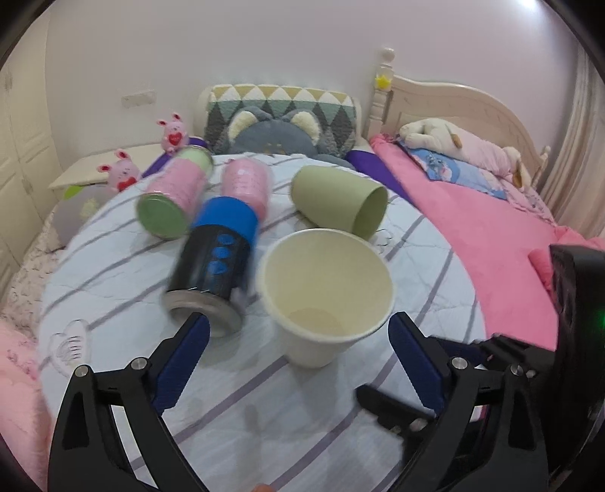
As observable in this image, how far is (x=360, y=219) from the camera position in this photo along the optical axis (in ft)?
0.91

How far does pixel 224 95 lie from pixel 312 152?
1.609 ft

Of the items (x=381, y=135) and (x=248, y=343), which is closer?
(x=248, y=343)

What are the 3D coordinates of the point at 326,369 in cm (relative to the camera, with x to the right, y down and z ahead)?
(2.3, 9.2, 16.0)

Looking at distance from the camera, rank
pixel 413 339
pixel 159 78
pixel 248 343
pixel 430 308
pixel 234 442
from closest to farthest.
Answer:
pixel 413 339
pixel 234 442
pixel 248 343
pixel 430 308
pixel 159 78

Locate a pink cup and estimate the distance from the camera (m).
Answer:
(246, 186), 0.239 m

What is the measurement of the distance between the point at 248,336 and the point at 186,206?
0.15 meters

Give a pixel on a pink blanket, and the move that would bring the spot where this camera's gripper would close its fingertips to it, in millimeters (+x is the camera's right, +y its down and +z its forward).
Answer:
(491, 235), offset (676, -82, 466)

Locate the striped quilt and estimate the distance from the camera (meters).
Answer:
[302,408], 0.137 meters

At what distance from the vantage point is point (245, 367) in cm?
15.6

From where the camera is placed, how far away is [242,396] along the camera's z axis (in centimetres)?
13.9

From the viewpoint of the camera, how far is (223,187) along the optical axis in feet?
0.81

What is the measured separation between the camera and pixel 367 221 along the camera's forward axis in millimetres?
276

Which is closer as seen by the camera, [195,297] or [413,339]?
[413,339]

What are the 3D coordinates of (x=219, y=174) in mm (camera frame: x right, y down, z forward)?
(-127, -121, 353)

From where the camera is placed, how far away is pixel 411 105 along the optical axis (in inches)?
37.16

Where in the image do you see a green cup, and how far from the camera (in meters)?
(340,202), 0.226 meters

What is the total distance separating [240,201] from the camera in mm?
208

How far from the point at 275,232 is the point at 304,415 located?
0.19 metres

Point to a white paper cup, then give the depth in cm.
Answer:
(324, 295), 16.3 cm

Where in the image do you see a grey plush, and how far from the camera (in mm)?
(272, 136), 801 mm

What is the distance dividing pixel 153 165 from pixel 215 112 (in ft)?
1.23

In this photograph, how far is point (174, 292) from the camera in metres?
0.13
